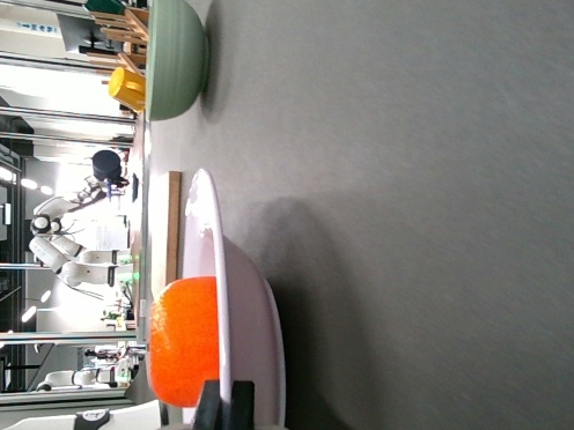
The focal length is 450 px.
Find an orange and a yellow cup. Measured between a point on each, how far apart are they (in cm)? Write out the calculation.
Orange: at (184, 351), depth ≈ 19.4 cm
Yellow cup: at (125, 83), depth ≈ 88.8 cm
Offset in the image plane ≈ 44.2 cm
Depth offset = 88.8 - 19.4 = 69.4 cm
Straight-line distance = √(offset in the image plane² + depth offset²) = √(44.2² + 69.4²) = 82.3 cm
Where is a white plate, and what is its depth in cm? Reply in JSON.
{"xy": [251, 346], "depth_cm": 16.9}
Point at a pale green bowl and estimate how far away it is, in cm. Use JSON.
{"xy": [177, 64], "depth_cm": 42.5}
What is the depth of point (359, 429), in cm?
15.2
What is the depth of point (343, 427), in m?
0.163
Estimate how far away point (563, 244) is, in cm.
8.4
